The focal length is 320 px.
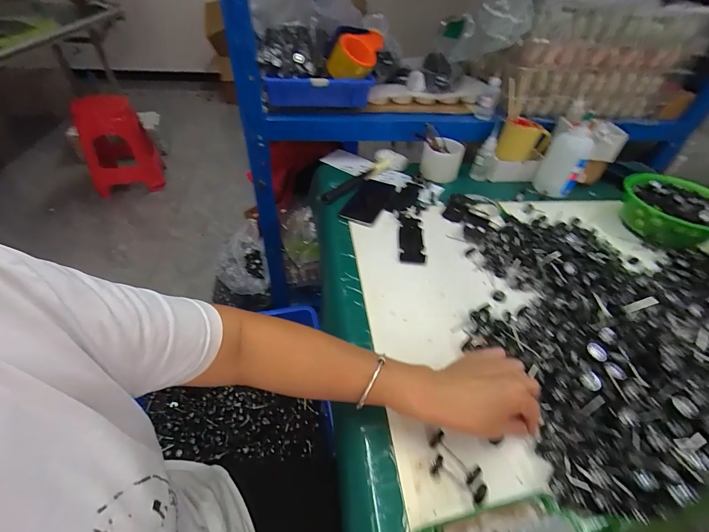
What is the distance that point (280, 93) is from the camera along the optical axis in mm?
712

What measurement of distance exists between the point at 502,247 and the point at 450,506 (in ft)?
1.386

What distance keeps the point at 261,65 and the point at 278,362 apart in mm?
646

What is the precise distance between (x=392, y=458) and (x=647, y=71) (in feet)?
3.426

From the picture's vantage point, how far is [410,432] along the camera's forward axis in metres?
0.351

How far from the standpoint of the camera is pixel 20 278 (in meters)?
0.191

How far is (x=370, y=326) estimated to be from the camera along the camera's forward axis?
46.4 centimetres

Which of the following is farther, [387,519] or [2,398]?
[387,519]

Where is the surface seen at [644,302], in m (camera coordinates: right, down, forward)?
(0.371, 0.046, 0.411)

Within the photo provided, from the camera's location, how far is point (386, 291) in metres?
0.507

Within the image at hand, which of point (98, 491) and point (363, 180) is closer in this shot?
point (98, 491)

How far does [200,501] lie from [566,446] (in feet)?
1.334

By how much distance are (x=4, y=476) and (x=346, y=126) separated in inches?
29.35

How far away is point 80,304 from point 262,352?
156 mm

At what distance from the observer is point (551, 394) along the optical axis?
0.375 metres

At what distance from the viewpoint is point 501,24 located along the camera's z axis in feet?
2.324

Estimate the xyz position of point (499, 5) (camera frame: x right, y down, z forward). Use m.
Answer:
(0.360, -0.647, 0.799)

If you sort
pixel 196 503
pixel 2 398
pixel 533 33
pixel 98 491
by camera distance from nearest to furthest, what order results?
pixel 2 398, pixel 98 491, pixel 196 503, pixel 533 33

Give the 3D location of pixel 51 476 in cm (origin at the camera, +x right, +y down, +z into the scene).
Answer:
(-16.1, 11.2, 17.1)

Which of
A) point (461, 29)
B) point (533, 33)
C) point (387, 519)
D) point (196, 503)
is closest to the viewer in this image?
point (387, 519)

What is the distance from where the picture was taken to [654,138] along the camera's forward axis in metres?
0.916

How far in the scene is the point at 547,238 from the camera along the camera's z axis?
0.588 m

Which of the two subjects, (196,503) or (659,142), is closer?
(196,503)
